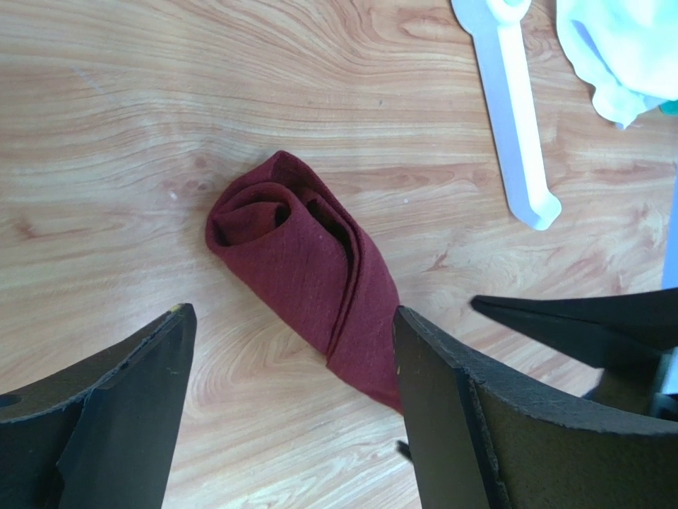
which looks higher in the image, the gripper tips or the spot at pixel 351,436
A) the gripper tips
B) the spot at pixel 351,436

A

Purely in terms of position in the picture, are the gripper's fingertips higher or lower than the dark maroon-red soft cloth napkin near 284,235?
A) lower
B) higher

A

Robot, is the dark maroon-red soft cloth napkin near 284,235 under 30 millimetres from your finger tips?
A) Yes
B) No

B

